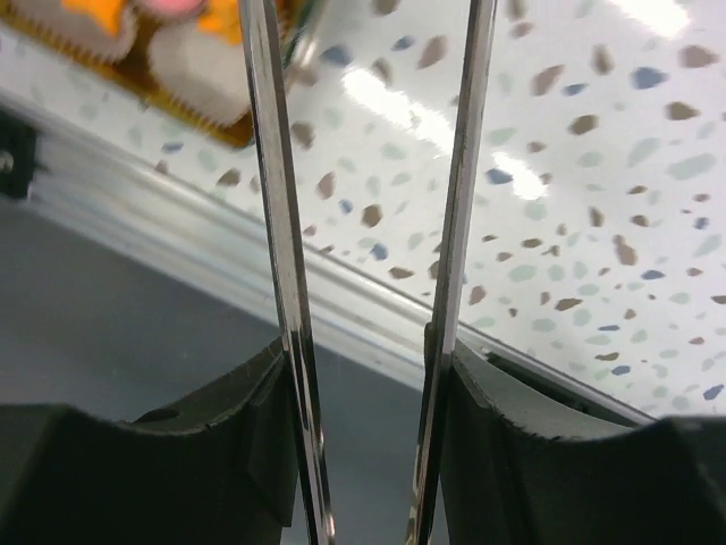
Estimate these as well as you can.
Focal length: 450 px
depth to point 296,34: 23.4 centimetres
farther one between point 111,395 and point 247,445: point 111,395
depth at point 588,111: 28.3 centimetres
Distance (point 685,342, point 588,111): 22.7 centimetres
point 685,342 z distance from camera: 37.7 centimetres
